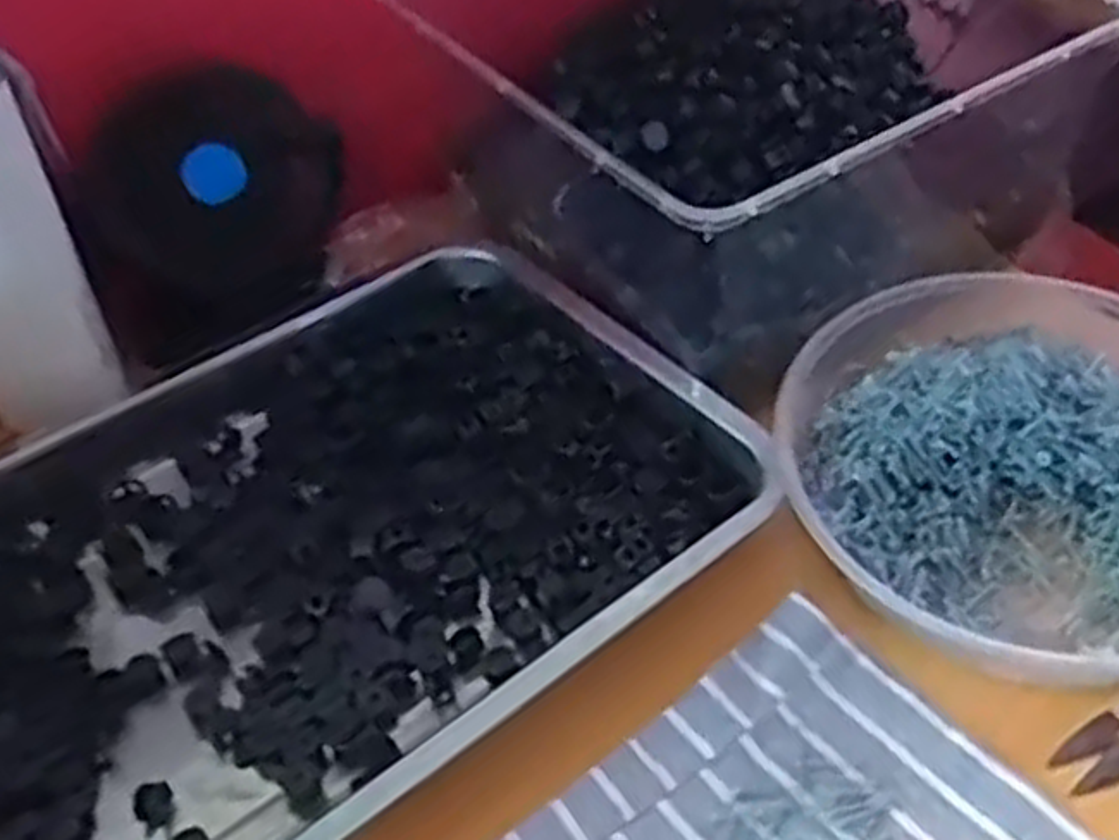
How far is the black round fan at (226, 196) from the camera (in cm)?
59.6
